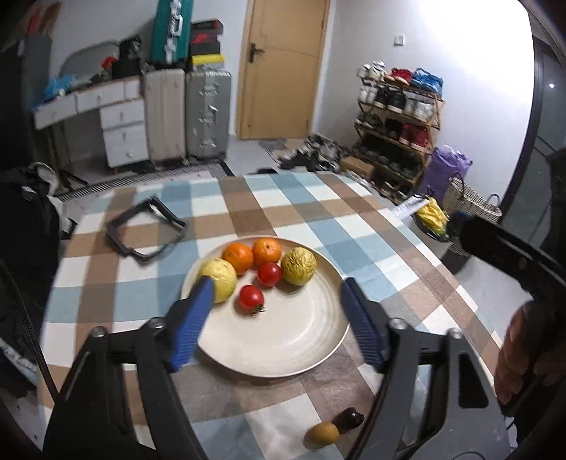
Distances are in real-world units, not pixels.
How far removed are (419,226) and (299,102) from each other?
201.5 cm

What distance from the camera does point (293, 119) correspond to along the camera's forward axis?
2303mm

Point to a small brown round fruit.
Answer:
(321, 433)

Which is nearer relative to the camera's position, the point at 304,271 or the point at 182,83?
the point at 304,271

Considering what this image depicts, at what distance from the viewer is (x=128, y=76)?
3.239 ft

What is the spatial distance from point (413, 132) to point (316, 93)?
56.56 inches

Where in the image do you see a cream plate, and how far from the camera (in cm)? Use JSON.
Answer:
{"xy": [304, 340], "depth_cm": 21.6}

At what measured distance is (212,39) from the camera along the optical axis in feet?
3.843

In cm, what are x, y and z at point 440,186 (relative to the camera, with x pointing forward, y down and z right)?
(103.3, -21.4, 98.7)

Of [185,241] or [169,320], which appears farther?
[185,241]

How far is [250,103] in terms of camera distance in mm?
1970

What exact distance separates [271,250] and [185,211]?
200mm

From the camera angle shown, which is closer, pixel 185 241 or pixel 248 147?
pixel 185 241

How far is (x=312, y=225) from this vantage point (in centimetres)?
39.3

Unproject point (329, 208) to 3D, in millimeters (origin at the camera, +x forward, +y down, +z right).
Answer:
(448, -28, 110)

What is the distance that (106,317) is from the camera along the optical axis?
7.45 inches

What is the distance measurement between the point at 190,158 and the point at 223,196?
52.55 inches

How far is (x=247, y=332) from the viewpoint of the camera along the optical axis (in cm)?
21.6

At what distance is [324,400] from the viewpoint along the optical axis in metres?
0.160
